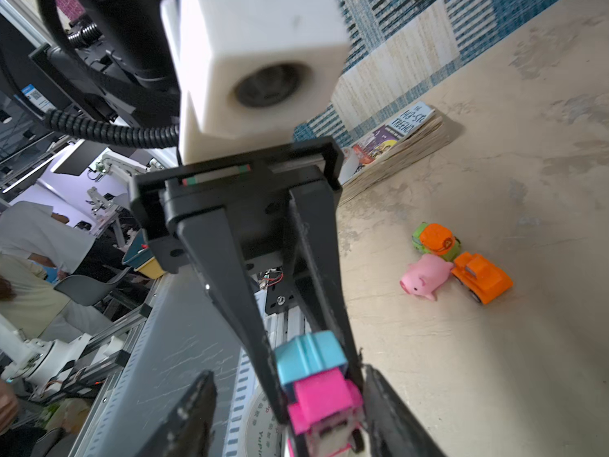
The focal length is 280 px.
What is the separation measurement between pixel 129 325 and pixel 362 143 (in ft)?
2.399

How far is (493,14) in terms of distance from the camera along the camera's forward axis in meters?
0.539

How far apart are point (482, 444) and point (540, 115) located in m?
0.343

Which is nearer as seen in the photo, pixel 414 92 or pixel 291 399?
pixel 291 399

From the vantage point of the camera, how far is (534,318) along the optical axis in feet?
0.744

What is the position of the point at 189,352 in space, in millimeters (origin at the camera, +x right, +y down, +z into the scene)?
(-208, 209, 485)

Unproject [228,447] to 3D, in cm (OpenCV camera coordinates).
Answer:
(-9.0, 24.2, 32.0)

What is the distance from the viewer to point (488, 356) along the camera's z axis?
0.229m

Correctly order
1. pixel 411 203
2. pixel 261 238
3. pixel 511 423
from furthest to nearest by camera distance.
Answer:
pixel 411 203
pixel 511 423
pixel 261 238

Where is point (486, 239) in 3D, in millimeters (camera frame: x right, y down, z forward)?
(183, 11, 291)

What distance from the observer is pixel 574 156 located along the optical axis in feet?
0.953

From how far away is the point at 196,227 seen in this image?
10.6 centimetres

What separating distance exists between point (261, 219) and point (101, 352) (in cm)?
85.7

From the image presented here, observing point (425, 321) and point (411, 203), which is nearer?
point (425, 321)

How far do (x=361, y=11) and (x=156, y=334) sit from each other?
76.3 centimetres

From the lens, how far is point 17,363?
0.704 m

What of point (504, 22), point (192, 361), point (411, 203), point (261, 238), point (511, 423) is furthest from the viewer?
point (504, 22)

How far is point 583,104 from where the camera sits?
0.322m

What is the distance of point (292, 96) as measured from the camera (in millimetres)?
71

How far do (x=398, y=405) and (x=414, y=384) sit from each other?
20.2 cm

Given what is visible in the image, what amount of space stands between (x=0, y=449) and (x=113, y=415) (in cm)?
44.7

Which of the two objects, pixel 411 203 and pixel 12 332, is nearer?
pixel 411 203

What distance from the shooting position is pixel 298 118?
0.079m
